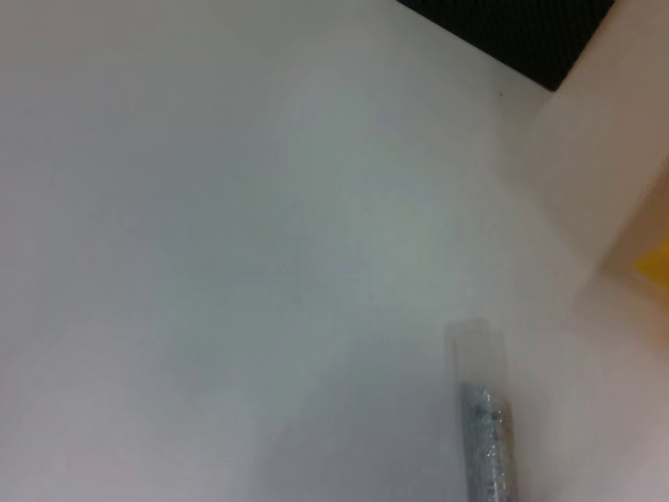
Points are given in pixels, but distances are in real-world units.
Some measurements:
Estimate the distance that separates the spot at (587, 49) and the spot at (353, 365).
~13.6cm
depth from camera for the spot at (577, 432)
~19.5cm
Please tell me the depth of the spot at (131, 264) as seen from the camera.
~20.9cm
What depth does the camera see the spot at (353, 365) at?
~20.1cm
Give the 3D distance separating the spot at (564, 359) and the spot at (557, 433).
~2.3cm
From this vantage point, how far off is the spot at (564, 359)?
~20.0cm
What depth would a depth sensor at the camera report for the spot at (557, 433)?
~19.5cm
